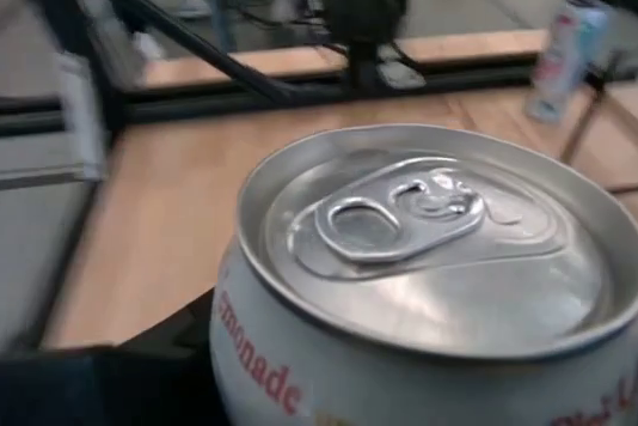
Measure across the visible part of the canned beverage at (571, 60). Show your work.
Physical size ≈ 5.4 cm
Endpoints: (544, 50), (587, 66)
Size in pixels = √((587 - 544)² + (66 - 50)²) = 46 px
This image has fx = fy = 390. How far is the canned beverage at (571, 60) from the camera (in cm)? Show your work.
Distance = focal length × physical size / size in pixels = 390 × 5.4 / 46 = 45.8 cm
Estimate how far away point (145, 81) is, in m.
0.601
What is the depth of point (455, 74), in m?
0.612
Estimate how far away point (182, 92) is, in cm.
57.5
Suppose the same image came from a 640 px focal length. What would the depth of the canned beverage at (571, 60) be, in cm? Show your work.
Distance = focal length × physical size / size in pixels = 640 × 5.4 / 46 = 75.1 cm
